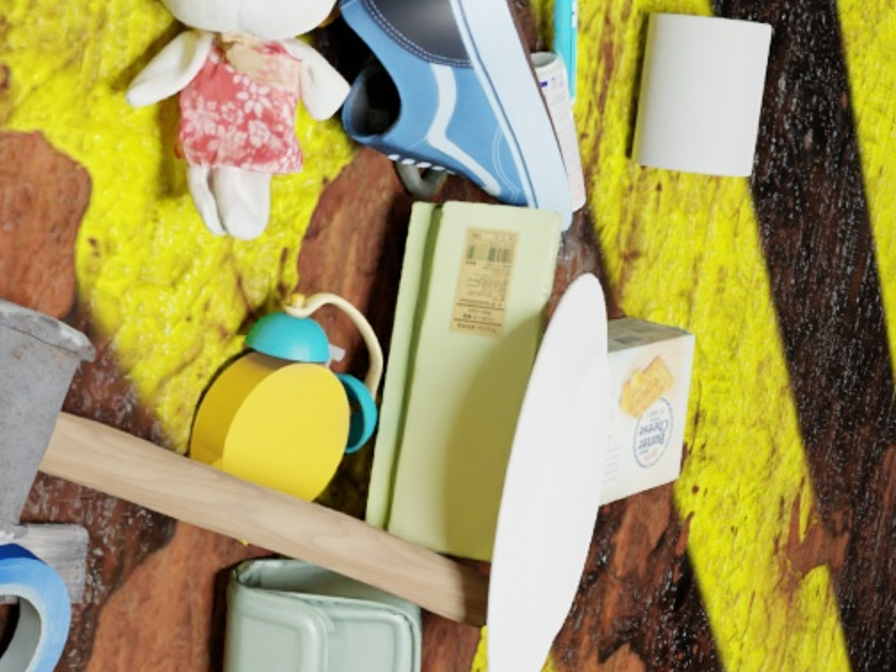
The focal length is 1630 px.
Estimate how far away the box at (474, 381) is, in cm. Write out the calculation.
Endpoints: (490, 203), (431, 549)
True size ≈ 18.8 cm
Size in the image = √((490 - 431)² + (549 - 203)²) = 351 px
Depth = focal length × true size / size in the image = 1630 × 18.8 / 351 = 87.3 cm
